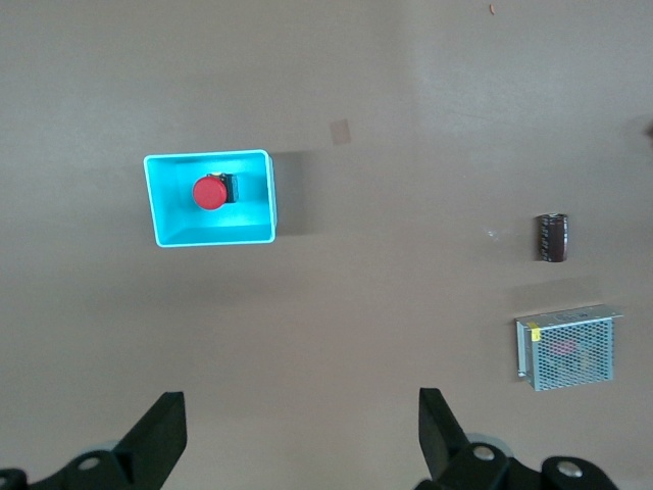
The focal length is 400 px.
[request] How far away does the red button seen at column 209, row 191 sit from the point where this was shot (centimetres)?
[reply] 44.9 cm.
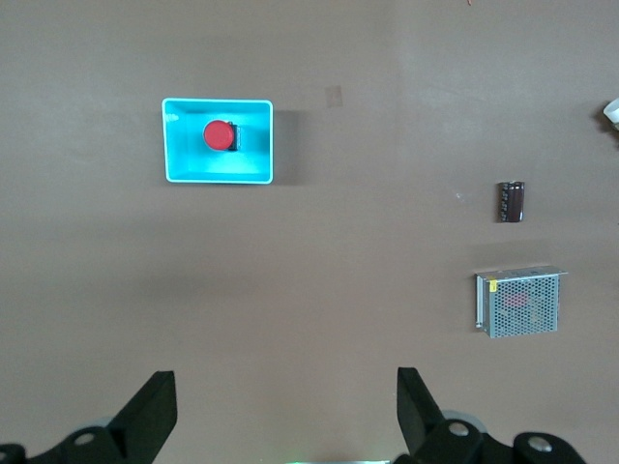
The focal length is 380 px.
[request] How far away does the red button seen at column 218, row 130 sit from the point where this was shot (centimetres)?
[reply] 48.4 cm.
